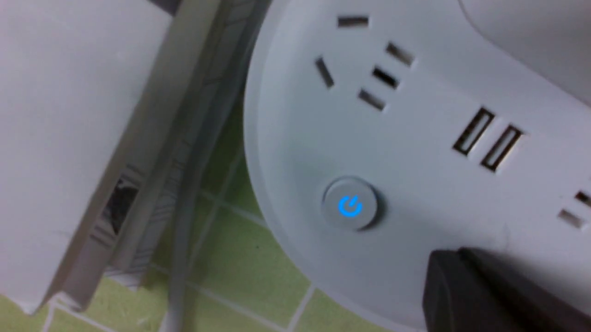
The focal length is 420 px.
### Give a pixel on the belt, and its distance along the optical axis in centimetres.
not in frame

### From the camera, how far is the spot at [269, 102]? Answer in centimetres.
11.5 cm

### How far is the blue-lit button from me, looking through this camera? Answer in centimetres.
11.7 cm

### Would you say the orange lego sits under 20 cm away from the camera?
can't see any orange lego

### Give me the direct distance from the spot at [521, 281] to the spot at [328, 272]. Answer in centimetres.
5.3 cm

